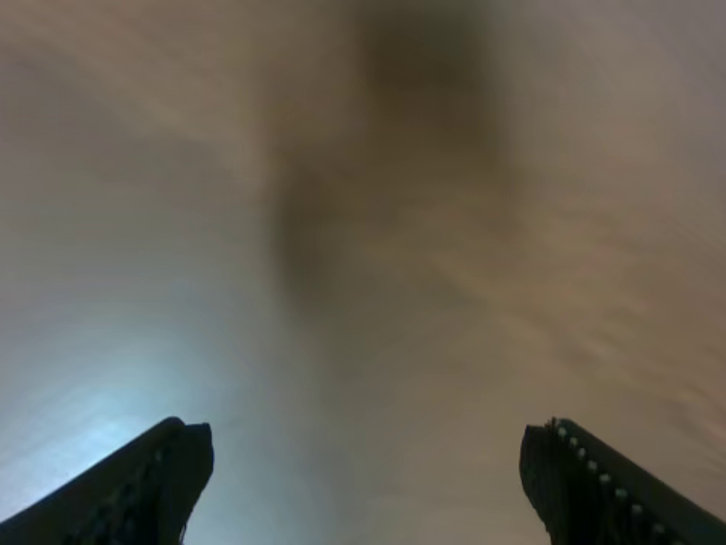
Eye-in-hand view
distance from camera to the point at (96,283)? About 21.6 centimetres
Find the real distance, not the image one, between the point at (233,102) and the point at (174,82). About 2.7 centimetres
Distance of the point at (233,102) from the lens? About 22.9 centimetres
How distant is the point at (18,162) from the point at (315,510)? About 20.7 centimetres
